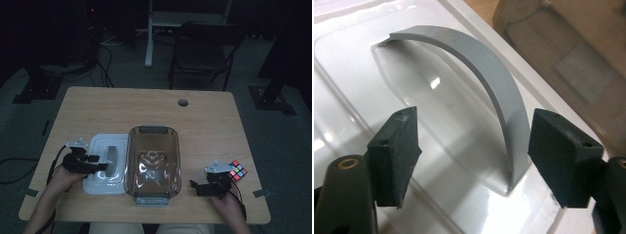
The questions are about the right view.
### Give the depth of the point at (606, 140) relative to the camera.
206 mm

### Give the depth of the lid at (322, 62) relative to the camera.
126 mm

### Give the depth of the arched grey handle at (478, 62) relative to the camera.
98 mm

### Give the depth of the point at (573, 113) relative to the camera.
194 mm

### Give the depth of the point at (485, 98) relative to the camera.
165 mm

